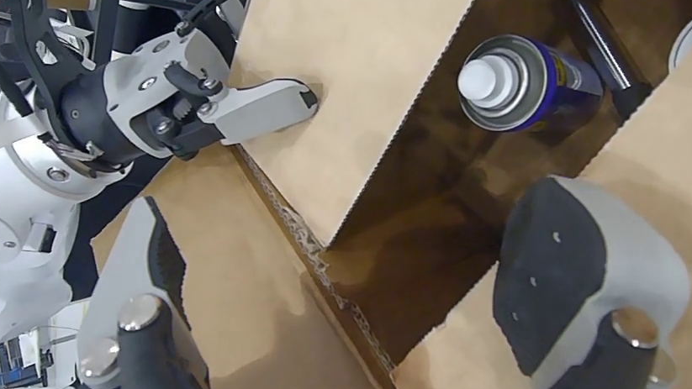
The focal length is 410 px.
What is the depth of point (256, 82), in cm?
22.5
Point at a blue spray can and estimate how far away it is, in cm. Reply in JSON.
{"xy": [517, 86], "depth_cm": 16.4}
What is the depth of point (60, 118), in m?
0.219
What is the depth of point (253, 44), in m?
0.222
